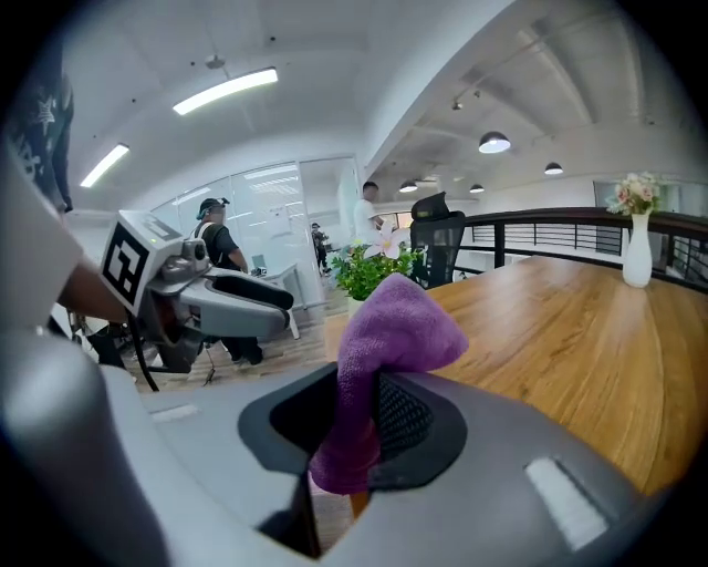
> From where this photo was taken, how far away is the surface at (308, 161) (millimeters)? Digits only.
2337
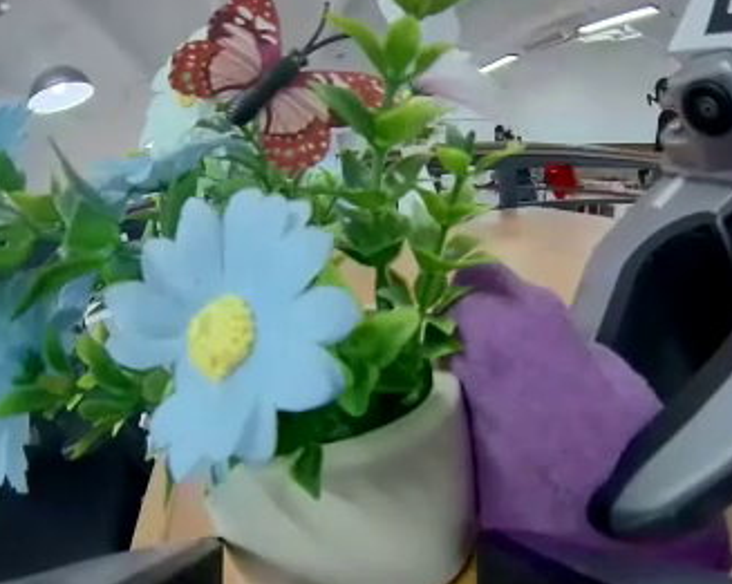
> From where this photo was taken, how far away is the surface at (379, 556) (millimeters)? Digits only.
81
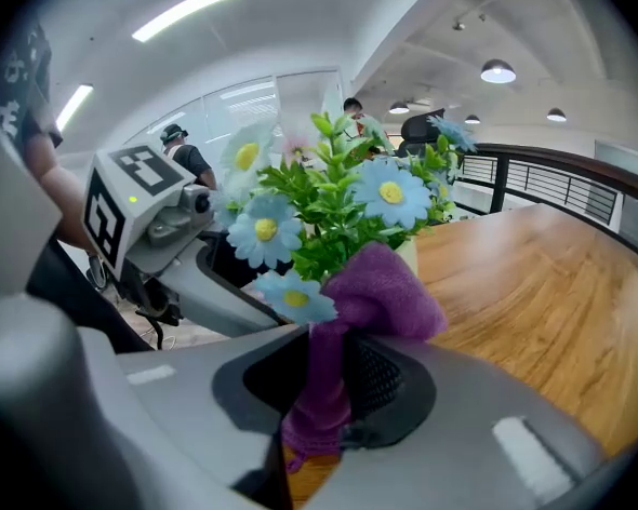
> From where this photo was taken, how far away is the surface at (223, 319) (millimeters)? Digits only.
92
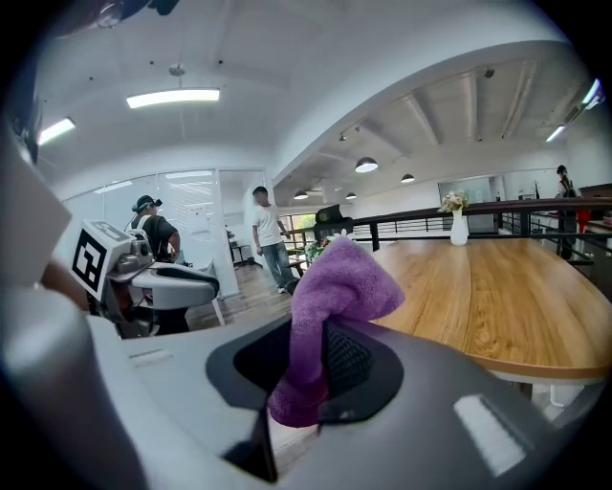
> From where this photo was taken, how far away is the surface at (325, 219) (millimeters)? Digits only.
1522
